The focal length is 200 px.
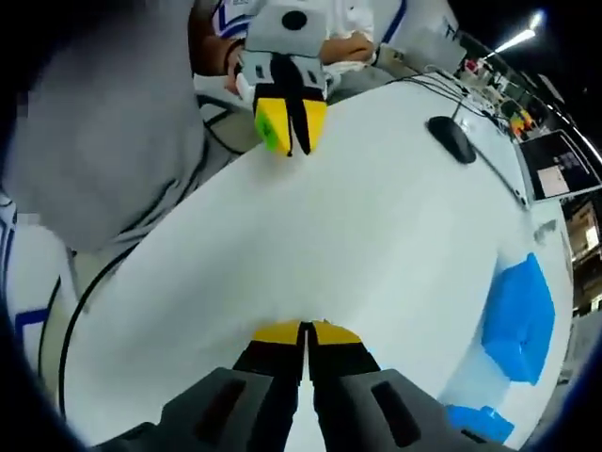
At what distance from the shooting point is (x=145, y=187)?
7.33 inches

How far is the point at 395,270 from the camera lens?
0.490ft

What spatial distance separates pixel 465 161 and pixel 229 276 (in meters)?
0.338

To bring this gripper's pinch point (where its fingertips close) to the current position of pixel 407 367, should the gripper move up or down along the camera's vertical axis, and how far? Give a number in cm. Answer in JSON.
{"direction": "down", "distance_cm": 5.7}

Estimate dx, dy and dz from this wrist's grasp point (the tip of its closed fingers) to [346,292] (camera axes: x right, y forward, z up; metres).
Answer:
(0.019, 0.012, 0.008)

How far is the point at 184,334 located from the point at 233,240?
0.085m

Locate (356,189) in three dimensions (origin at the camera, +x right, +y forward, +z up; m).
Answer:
(0.048, 0.179, 0.036)

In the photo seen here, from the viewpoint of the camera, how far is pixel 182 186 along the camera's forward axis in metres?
0.233

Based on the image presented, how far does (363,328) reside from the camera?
12.9cm

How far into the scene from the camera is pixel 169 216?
0.151 m

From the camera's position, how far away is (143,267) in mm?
128

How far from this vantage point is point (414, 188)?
0.620ft

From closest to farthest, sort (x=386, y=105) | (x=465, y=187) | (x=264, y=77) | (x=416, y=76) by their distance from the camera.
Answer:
(x=264, y=77), (x=465, y=187), (x=386, y=105), (x=416, y=76)

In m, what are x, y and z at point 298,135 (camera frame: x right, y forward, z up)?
(-0.005, 0.141, 0.071)

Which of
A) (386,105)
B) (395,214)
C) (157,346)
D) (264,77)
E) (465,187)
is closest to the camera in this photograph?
(157,346)

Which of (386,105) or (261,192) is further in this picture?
(386,105)

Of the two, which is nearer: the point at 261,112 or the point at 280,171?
the point at 261,112

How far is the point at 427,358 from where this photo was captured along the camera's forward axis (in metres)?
0.118

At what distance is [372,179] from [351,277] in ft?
0.329

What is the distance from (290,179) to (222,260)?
0.301 feet

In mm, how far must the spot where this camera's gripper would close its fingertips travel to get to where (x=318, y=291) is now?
14

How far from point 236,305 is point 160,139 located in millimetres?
220

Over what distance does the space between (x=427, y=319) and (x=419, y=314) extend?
11mm

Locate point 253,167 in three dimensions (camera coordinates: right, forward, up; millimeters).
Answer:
(-50, 179, 58)

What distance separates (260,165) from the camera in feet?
0.594

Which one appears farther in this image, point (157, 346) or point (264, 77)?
point (264, 77)

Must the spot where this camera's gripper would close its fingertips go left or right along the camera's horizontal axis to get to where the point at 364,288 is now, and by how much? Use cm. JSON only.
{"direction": "right", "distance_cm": 3.3}
